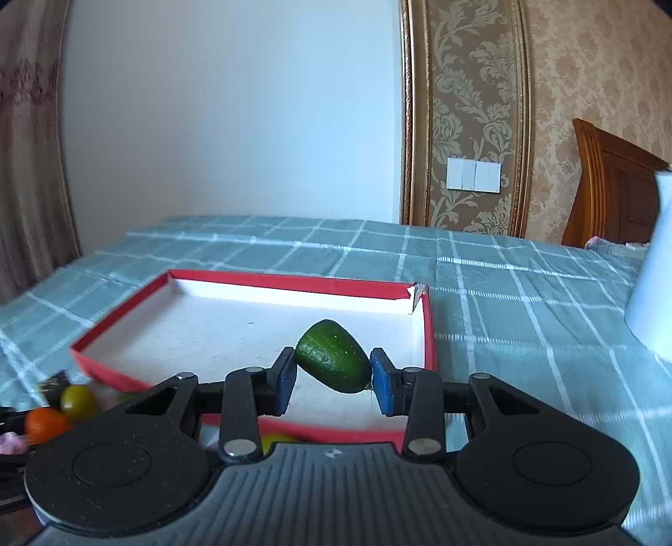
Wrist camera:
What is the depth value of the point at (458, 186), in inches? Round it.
32 in.
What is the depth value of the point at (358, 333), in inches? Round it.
12 in.
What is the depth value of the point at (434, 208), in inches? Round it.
33 in.
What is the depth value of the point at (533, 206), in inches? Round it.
34 in.
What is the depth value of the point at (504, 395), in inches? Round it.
3 in.
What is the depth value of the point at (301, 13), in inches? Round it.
26 in.
